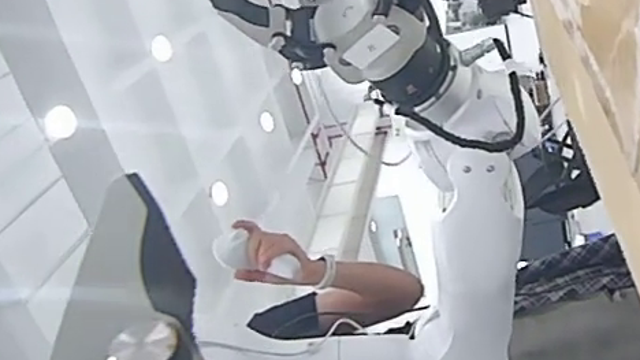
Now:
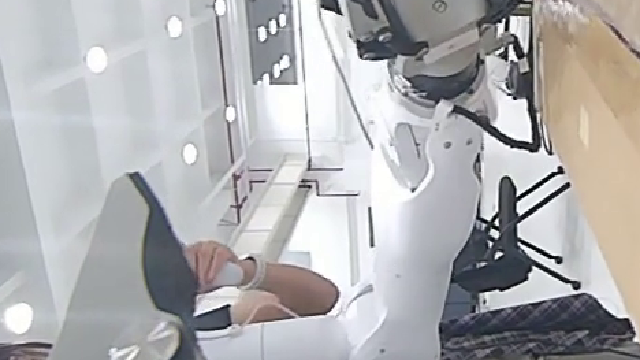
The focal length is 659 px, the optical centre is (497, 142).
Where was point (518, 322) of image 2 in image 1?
[590, 259]
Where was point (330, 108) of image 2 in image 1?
hidden
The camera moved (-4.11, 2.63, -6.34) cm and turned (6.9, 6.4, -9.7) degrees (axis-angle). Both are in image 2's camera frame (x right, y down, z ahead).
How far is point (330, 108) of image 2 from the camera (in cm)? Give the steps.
In image 1: hidden, so can't triangulate
Depth by eye ≈ 694.7 cm
